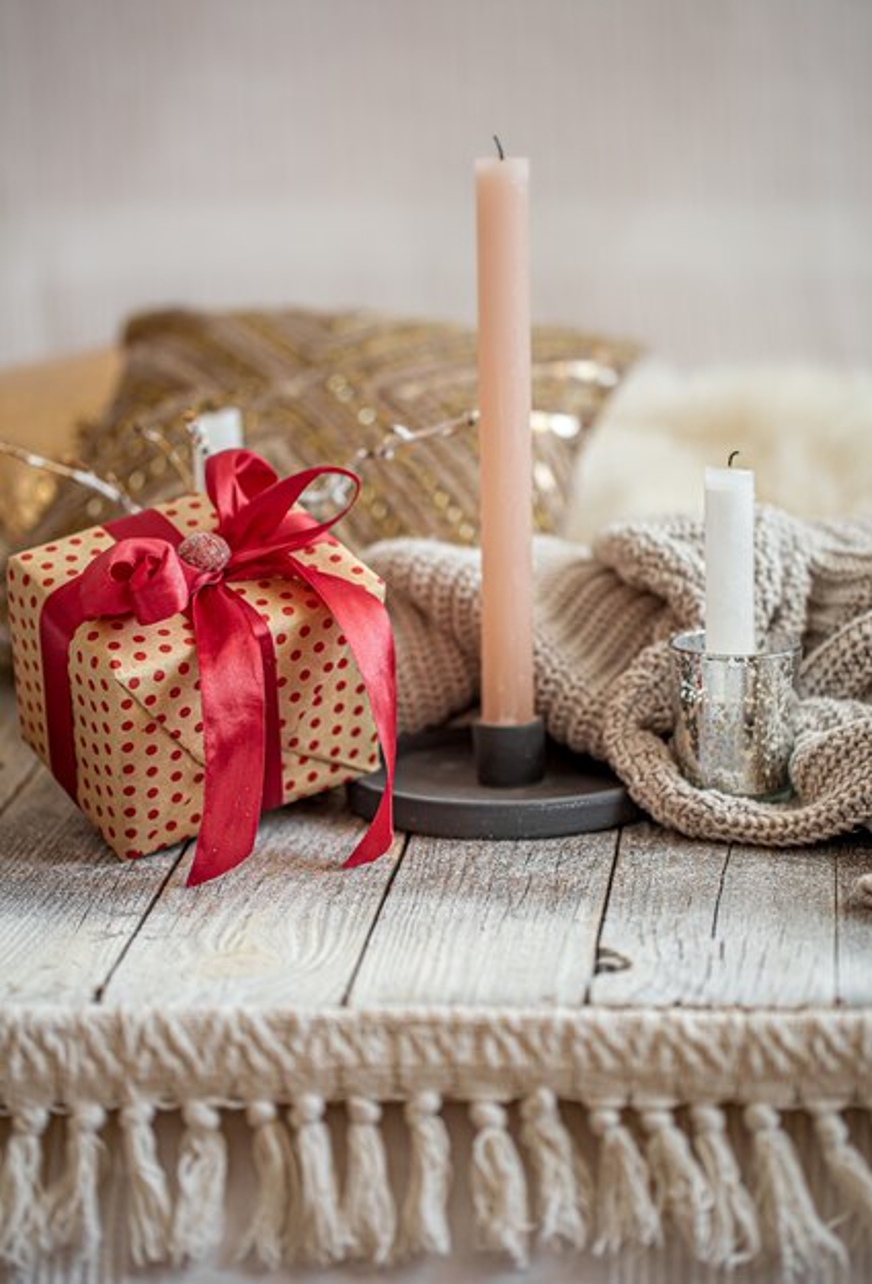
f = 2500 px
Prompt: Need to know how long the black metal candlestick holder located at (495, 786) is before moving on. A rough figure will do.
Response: 125mm

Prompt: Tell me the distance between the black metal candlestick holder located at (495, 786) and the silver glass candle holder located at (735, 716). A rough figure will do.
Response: 119mm

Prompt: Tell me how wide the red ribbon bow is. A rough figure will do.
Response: 149mm

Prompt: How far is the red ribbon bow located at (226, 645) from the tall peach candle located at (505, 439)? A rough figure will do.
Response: 161mm

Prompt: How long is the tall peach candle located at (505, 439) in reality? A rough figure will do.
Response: 253mm

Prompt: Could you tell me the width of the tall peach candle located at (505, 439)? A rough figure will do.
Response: 22mm

